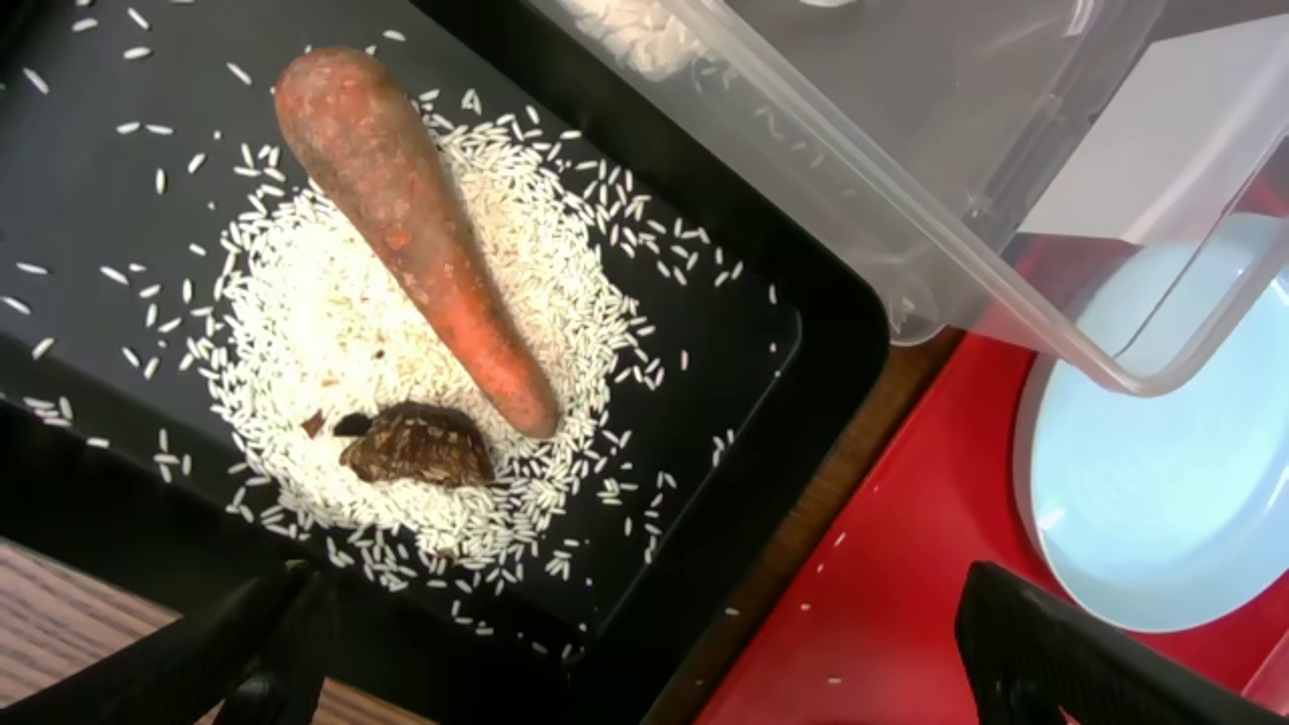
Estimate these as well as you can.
Give an estimate of the overall length of the small brown food scrap at [423, 444]. I need it in centimetres.
About 3.7 cm.
How wide does the hand have to open to take the small brown food scrap at [423, 444], in centimetres?
About 2.3 cm.
Camera distance of the orange carrot at [355, 133], in centimetres?
About 16.5 cm.
How far would I have to move to get from the orange carrot at [355, 133] to the small brown food scrap at [423, 444] in a straight line, in centimetres?
About 8.9 cm.
In this picture, how far from the camera is the red serving tray at [848, 661], in centimetres?
About 27.6 cm.
